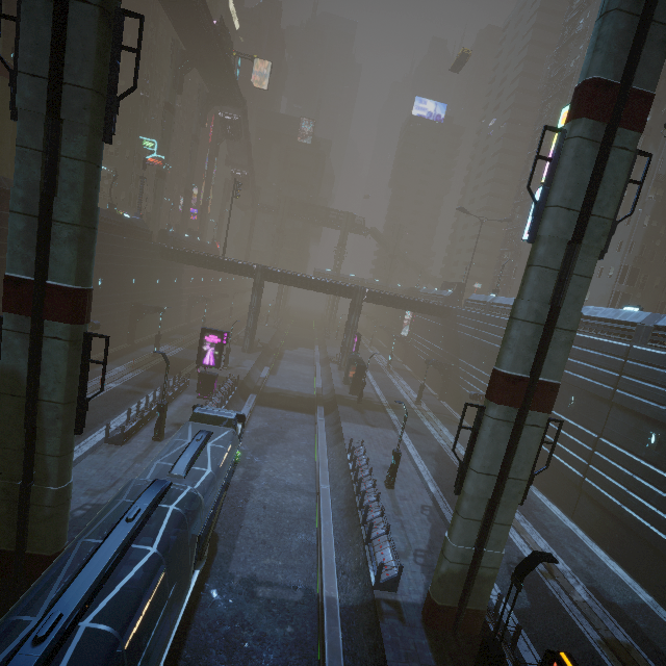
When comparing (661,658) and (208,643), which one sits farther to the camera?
(661,658)

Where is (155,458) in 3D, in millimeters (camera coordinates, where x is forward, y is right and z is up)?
(19172, -10215, -7219)

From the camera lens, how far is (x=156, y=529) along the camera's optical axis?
1127 centimetres

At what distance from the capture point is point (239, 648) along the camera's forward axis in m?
11.6

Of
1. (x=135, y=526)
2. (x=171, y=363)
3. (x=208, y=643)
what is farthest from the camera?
(x=171, y=363)

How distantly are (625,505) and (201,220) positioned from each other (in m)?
72.9

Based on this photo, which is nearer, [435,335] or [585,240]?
[585,240]

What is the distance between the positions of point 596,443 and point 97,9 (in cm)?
3035

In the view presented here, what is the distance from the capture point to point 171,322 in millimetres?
51062

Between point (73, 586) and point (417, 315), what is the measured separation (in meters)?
57.1

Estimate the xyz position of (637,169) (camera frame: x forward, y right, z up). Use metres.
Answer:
(38.03, 34.76, 18.72)

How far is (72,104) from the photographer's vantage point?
29.4ft

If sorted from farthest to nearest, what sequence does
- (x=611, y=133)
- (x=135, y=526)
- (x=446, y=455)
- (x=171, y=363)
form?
(x=171, y=363)
(x=446, y=455)
(x=611, y=133)
(x=135, y=526)

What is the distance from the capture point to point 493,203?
72.4m

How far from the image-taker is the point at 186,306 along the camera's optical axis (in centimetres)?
5578

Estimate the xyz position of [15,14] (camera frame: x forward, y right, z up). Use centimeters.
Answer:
(2345, -2239, 2246)

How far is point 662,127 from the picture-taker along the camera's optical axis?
36.0 meters

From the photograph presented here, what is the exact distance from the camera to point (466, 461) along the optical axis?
11.8 metres

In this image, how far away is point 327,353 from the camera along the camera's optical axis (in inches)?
2235

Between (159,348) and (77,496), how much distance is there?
26627 millimetres

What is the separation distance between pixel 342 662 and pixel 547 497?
20.0 metres

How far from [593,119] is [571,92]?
53565 millimetres

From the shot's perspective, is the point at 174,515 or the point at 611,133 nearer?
the point at 611,133
